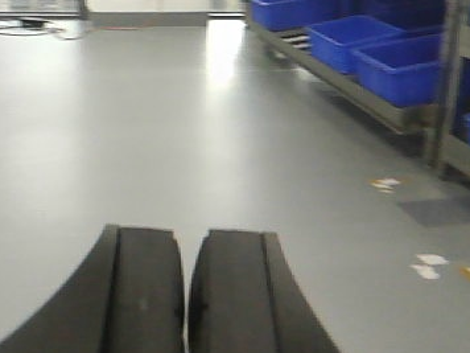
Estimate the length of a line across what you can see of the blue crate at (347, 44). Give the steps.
Actual size ≈ 44.4 cm
Edge pixels: (310, 53), (403, 33)
Apparent size = √((403 − 310)² + (53 − 33)²) = 95 px
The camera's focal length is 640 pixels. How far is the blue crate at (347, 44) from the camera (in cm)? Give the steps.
Depth = focal length × actual size / apparent size = 640 × 44.4 / 95 = 299.1 cm
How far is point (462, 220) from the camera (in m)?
1.944
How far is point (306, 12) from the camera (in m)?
3.982
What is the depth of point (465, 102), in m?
2.453
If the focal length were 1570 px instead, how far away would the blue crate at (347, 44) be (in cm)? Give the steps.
Depth = focal length × actual size / apparent size = 1570 × 44.4 / 95 = 733.8 cm
